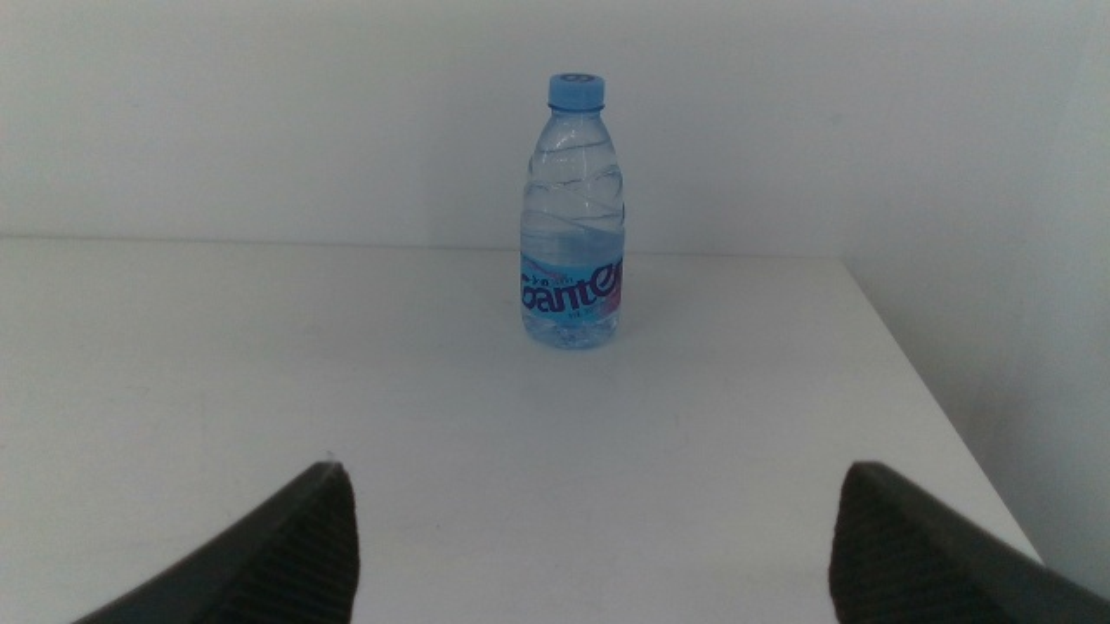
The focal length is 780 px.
<question>How much jaw opening does the bottle require? Answer in a sentence.</question>
<answer>I'd put it at 6.3 cm.</answer>
<question>What's the real length of the bottle, longest dimension? Answer in a sentence.</question>
<answer>I'd put the bottle at 17.0 cm.</answer>
<question>Estimate depth: the bottle. Tell me briefly.</question>
<answer>Approximately 47.5 cm.</answer>
